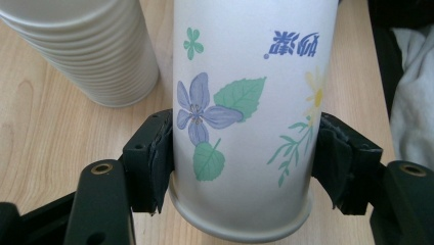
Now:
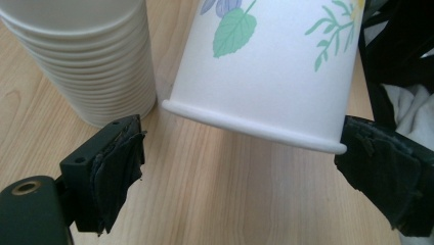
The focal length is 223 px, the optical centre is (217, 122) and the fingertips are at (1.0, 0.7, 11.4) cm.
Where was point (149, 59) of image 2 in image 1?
[145, 34]
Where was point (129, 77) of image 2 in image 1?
[127, 58]
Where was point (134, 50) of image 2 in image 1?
[128, 32]
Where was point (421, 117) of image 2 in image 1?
[428, 62]
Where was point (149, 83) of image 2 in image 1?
[148, 61]
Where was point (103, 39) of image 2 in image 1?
[97, 25]
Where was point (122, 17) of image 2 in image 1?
[111, 1]
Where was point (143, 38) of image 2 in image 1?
[135, 19]
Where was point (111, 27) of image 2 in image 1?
[103, 11]
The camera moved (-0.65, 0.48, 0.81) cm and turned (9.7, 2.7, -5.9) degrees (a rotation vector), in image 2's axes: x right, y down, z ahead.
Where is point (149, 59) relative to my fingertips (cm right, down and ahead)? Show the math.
Same point in image 1: (145, 34)
Lens distortion: small
Without the rotation = (145, 34) rotated by (-9.7, -2.7, 5.9) degrees = (145, 67)
Shift in y = 67 - 59 = 8 px, too small to triangulate
Estimated depth ≈ 16.2 cm
Right of the camera = (x - centre x) * depth / focal length = (149 - 217) * 16.2 / 223 = -4.9 cm
Down from the camera = (y - centre y) * depth / focal length = (59 - 122) * 16.2 / 223 = -4.6 cm
From the fingertips = (right, down, depth) - fingertips = (-4.9, -4.6, 16.2) - (1.0, 0.7, 11.4) = (-5.9, -5.3, 4.8) cm
Between the fingers? no
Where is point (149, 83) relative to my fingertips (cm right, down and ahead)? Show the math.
Same point in image 1: (148, 61)
Lens distortion: small
Without the rotation = (148, 61) rotated by (-9.7, -2.7, 5.9) degrees = (143, 92)
Shift in y = 92 - 83 = 9 px, too small to triangulate
Estimated depth ≈ 17.7 cm
Right of the camera = (x - centre x) * depth / focal length = (149 - 217) * 17.7 / 223 = -5.4 cm
Down from the camera = (y - centre y) * depth / focal length = (83 - 122) * 17.7 / 223 = -3.1 cm
From the fingertips = (right, down, depth) - fingertips = (-5.4, -3.1, 17.7) - (1.0, 0.7, 11.4) = (-6.4, -3.8, 6.3) cm
Between the fingers? no
